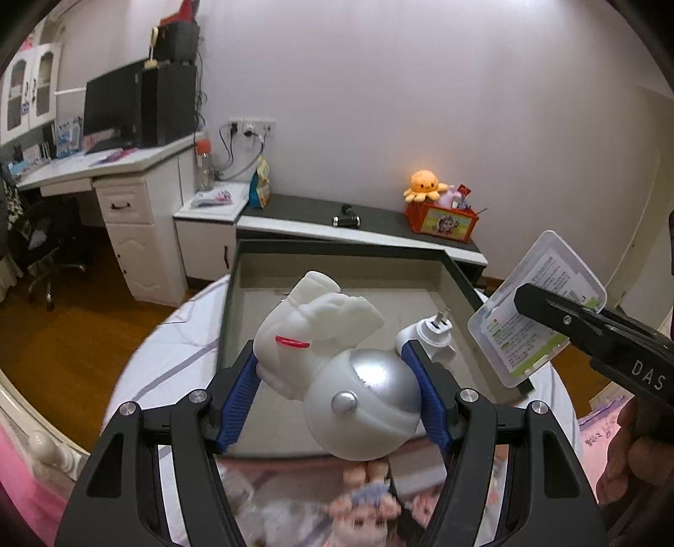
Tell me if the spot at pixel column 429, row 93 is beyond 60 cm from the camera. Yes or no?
yes
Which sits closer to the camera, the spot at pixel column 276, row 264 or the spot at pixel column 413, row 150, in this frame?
the spot at pixel column 276, row 264
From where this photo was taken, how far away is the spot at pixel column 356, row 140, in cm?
approximately 112.4 cm
